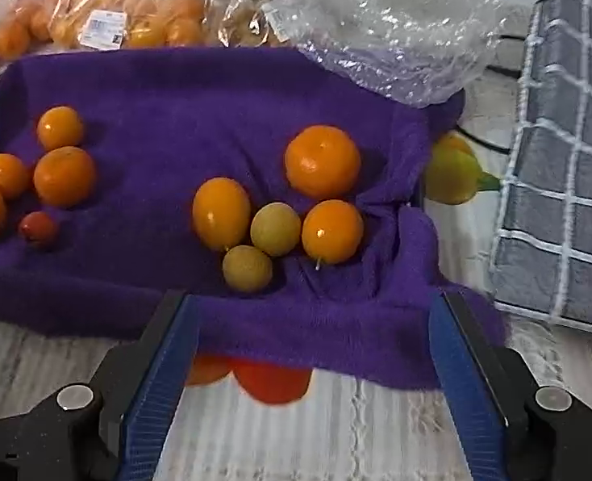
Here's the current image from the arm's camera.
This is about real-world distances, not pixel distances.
How far from the point at (380, 115) is the point at (237, 311)?
=> 0.166m
Checking: how far is the point at (380, 115) from my camera right now?
=> 0.311m
Is the point at (305, 117) nearer the camera than the point at (374, 311), or is it the reverse?
=> The point at (374, 311)
Find the distance between the point at (237, 311) and the camera.
=> 0.218m
which one closer to camera, the point at (152, 345) or the point at (113, 135)?
=> The point at (152, 345)
So how far away from us is the point at (502, 18) in this picture?
=> 0.288m
Please give distance of the point at (152, 345) from the point at (305, 117).
=> 0.266m
